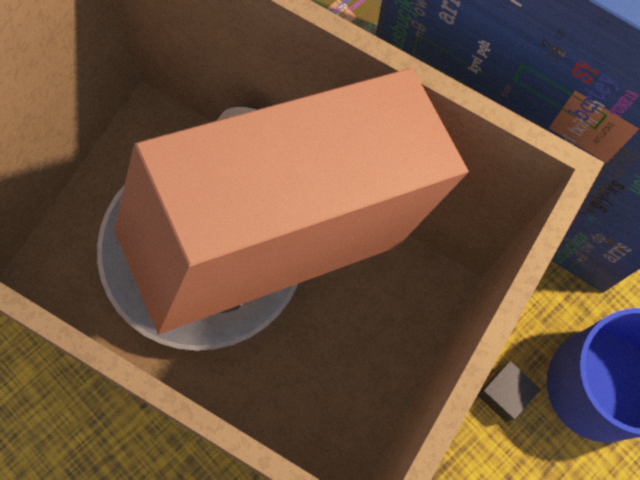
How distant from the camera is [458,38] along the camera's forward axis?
468 mm

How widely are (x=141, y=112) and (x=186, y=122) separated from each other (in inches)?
1.30

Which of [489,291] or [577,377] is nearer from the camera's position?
[489,291]

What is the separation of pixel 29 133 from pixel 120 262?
10.8 centimetres

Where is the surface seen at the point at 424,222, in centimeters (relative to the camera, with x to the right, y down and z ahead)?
(6.8, -1.1, 60.3)

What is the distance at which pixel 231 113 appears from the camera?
0.564 m

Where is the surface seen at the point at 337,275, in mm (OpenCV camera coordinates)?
(12, 24, 634)

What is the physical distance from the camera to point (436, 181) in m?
0.417

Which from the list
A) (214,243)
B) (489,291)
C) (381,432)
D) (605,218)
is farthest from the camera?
(381,432)

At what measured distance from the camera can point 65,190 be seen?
0.644 metres

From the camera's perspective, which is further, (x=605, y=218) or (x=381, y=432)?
(x=381, y=432)

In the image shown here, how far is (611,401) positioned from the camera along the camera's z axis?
2.019 feet

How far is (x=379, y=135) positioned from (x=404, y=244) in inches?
9.13

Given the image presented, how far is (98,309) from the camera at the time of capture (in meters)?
0.622

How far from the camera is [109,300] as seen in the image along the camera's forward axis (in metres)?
0.624

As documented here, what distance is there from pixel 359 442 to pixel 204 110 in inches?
9.88

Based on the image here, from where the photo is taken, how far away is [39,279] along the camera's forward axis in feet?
2.056
